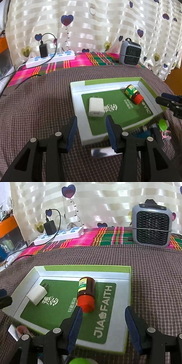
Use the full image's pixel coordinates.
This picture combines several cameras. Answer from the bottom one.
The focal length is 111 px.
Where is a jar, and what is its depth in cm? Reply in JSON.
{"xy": [86, 294], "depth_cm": 16.8}
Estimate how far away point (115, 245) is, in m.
0.324
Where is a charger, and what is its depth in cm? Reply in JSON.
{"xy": [37, 295], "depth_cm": 19.9}
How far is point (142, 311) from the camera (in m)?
0.168
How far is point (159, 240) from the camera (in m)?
0.270
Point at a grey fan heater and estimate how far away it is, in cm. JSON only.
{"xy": [151, 227], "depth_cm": 25.7}
